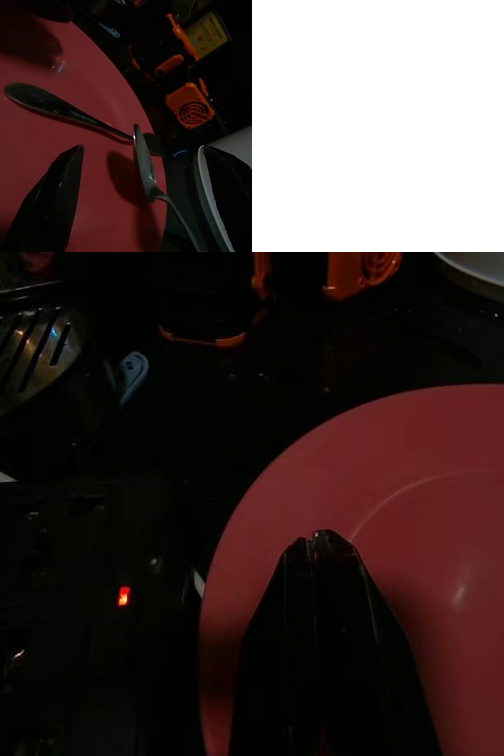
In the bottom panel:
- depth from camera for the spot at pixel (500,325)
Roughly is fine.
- Around 10 inches.
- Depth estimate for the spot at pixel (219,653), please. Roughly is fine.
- Around 5 inches.
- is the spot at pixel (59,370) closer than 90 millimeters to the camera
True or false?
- False.
